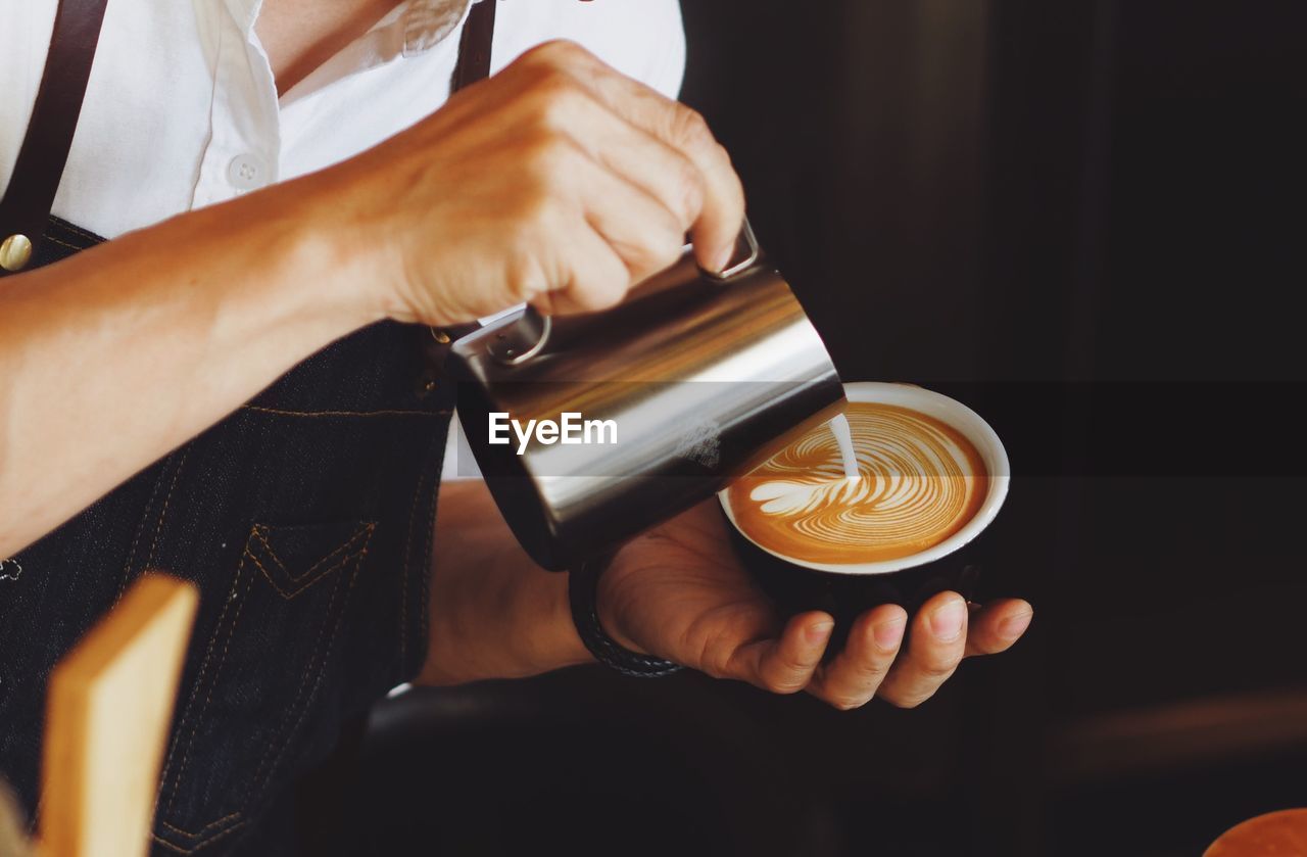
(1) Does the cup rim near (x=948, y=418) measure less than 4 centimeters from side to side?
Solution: No
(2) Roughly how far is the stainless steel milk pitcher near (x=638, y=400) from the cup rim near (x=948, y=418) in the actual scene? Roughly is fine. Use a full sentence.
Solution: The stainless steel milk pitcher near (x=638, y=400) and the cup rim near (x=948, y=418) are 14 centimeters apart.
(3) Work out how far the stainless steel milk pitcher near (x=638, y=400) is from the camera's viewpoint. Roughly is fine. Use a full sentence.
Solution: Measured from the camera, the stainless steel milk pitcher near (x=638, y=400) is 49 centimeters away.
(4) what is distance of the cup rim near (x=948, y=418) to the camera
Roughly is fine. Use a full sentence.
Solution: The picture puts the cup rim near (x=948, y=418) at a depth of 59 centimeters.
